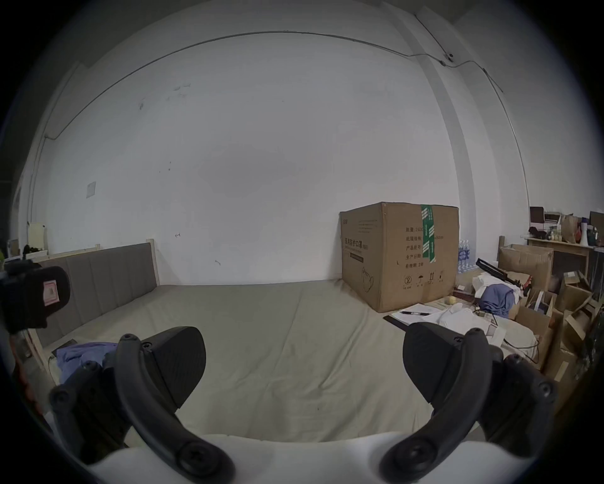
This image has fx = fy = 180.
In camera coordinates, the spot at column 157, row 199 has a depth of 1.1 m.
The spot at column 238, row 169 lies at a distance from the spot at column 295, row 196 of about 0.5 m.
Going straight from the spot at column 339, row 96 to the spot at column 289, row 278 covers 1.6 m.
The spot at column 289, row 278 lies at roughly 1.3 m from the camera.
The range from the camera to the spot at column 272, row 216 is 1.3 m.
